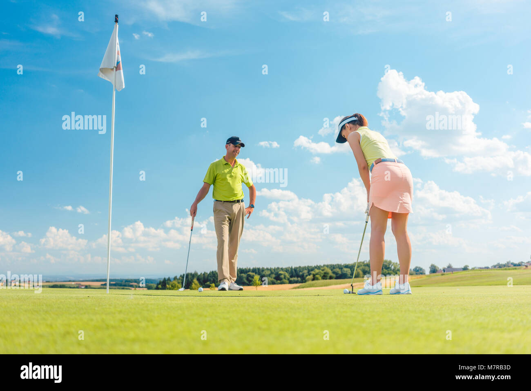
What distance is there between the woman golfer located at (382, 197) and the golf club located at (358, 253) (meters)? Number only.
0.722

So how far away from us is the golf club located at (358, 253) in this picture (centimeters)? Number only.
451.6

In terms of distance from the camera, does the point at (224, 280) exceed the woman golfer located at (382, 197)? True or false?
true

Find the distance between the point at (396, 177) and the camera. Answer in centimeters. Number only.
400.8

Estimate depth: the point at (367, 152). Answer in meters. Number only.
4.202

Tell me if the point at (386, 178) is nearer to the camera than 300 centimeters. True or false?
false

